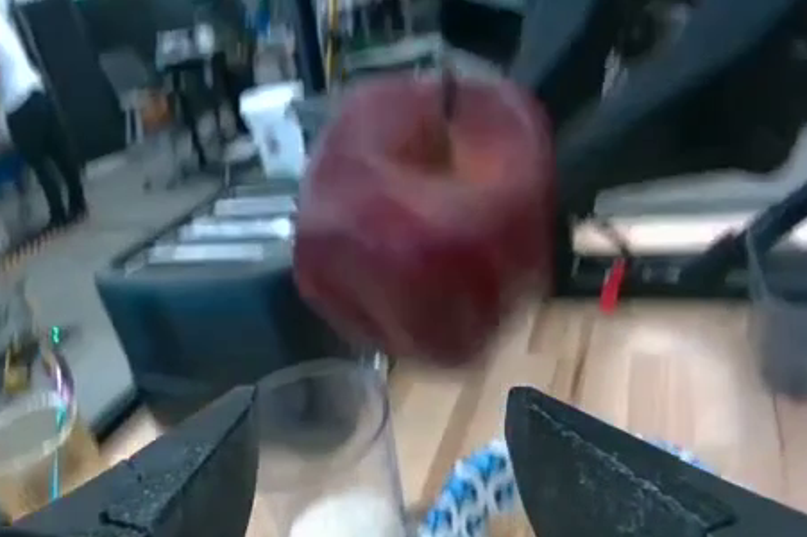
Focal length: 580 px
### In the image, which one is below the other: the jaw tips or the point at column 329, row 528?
The point at column 329, row 528

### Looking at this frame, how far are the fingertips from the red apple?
Approximately 3.6 cm

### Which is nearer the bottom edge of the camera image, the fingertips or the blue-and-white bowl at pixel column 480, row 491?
The blue-and-white bowl at pixel column 480, row 491

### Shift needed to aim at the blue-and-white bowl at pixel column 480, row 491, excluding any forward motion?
Right 8.1 cm, then down 17.3 cm

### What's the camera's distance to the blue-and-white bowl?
Approximately 35.9 cm

